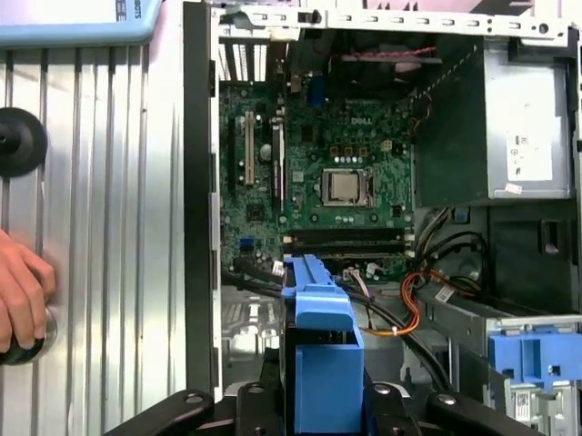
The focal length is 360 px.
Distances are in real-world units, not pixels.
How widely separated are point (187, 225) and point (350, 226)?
0.228 m

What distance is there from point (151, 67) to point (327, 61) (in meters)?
0.227

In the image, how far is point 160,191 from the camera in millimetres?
442

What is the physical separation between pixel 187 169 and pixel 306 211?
0.193 m

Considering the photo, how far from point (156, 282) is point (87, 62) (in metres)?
0.283

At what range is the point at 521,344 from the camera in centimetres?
29.8

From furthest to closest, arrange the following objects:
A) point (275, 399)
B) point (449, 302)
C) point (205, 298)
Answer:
1. point (449, 302)
2. point (205, 298)
3. point (275, 399)

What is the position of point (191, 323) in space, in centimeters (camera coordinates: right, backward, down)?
(-7.6, -27.2, 7.7)

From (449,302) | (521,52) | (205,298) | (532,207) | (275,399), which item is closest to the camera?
(275,399)

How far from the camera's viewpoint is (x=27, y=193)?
1.409ft

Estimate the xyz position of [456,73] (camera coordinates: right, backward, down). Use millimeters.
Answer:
(167, -359, -151)

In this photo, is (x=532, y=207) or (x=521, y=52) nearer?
(x=521, y=52)

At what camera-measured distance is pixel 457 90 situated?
1.177ft

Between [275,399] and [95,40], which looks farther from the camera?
[95,40]

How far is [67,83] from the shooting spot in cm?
43.5

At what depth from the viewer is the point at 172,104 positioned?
17.55 inches

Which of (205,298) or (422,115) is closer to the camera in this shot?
(205,298)

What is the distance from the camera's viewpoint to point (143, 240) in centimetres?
43.9

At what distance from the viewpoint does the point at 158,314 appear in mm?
438

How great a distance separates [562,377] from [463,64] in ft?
0.974

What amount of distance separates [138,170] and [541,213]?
46.0cm

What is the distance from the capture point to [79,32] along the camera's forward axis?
0.402 m

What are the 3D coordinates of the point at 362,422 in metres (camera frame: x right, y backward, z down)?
(0.021, -0.107, 0.060)
